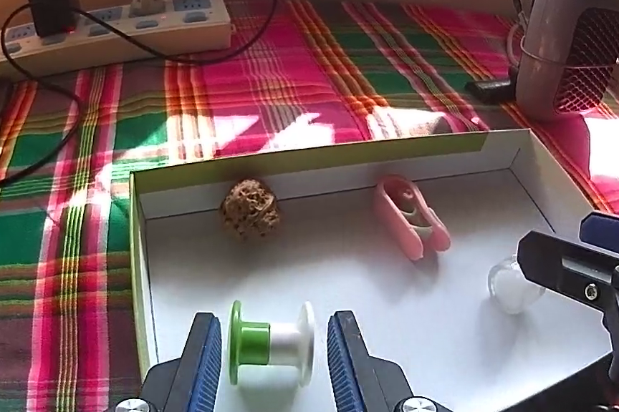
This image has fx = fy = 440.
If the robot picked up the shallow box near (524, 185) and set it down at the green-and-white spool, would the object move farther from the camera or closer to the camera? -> Closer.
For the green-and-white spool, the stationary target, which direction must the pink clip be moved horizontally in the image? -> Left.
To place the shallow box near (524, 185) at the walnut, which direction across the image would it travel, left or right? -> Left.
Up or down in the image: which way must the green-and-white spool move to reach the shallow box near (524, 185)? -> Up.
